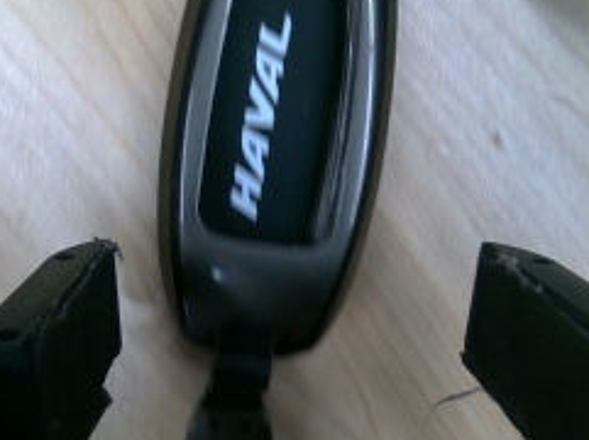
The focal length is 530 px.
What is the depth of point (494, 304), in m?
0.086
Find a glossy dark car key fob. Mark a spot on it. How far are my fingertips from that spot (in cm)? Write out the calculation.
Where the fingertips would meet: at (292, 287), depth ≈ 11.2 cm
Glossy dark car key fob: at (284, 50), depth ≈ 9.9 cm
Ahead = object depth - fingertip depth = 9.9 - 11.2 = -1.3 cm
Right of the fingertips ≈ -0.3 cm
Down from the fingertips ≈ -4.5 cm
Total distance = sqrt(ahead^2 + right^2 + down^2) = sqrt((-1.3)^2 + (-0.3)^2 + (-4.5)^2) = 4.7 cm
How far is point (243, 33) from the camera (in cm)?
9.7
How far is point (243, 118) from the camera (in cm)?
10.1
